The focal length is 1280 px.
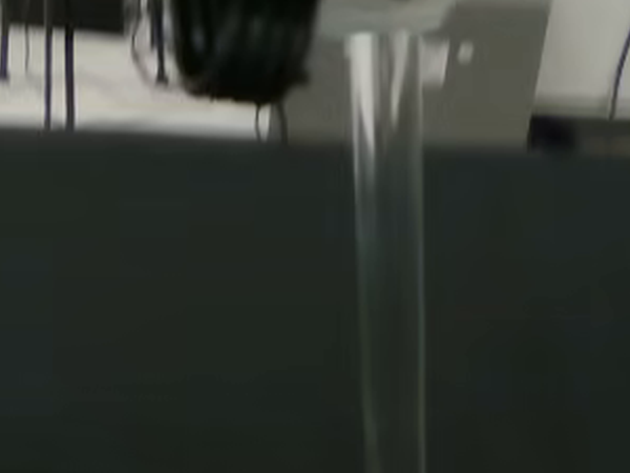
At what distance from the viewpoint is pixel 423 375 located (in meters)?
0.565

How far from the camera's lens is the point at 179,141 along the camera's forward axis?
2.501 ft

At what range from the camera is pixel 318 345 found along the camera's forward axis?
57.9 centimetres

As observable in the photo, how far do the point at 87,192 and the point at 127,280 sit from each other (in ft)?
0.320

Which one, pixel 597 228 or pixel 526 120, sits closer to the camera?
pixel 597 228

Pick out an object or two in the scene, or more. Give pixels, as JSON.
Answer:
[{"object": "thin clear glass rod", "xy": [393, 444]}]

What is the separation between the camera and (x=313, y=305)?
60.9 cm

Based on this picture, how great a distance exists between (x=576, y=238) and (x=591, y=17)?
71.58 inches

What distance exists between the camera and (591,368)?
0.580 m

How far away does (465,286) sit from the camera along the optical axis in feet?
2.083

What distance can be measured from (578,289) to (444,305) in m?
0.070

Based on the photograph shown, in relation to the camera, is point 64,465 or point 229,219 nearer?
point 64,465

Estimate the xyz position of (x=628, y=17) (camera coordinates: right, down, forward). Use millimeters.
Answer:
(555, -386, 2416)

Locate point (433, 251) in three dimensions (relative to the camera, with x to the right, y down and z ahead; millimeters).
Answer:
(60, 8, 666)

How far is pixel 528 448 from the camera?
0.524 metres

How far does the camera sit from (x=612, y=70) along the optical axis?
246.4cm

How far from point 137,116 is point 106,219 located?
1994 millimetres

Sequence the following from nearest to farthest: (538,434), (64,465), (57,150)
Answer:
(64,465), (538,434), (57,150)
